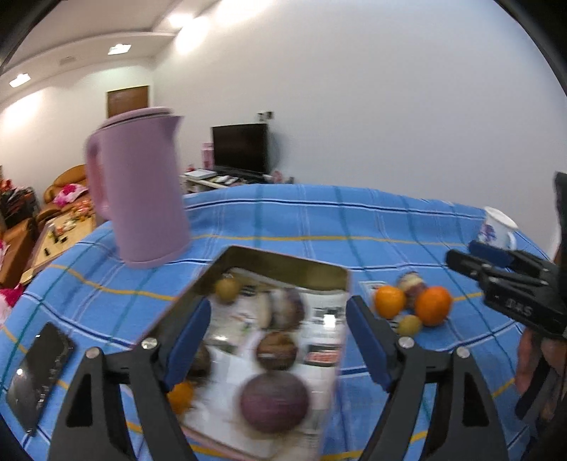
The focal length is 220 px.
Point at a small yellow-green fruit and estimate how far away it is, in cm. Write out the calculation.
Location: (227, 288)
Edges: (218, 280), (236, 298)
Span in pixels = sqrt((236 - 218)^2 + (298 - 280)^2) = 25 px
Physical span ≈ 2.8 cm
Depth = focal length * physical span / span in pixels = 220 * 2.8 / 25 = 24.6 cm
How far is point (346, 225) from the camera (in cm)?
38.3
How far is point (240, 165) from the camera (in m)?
1.917
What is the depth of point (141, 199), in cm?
24.6
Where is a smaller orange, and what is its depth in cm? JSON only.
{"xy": [388, 298], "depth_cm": 20.6}
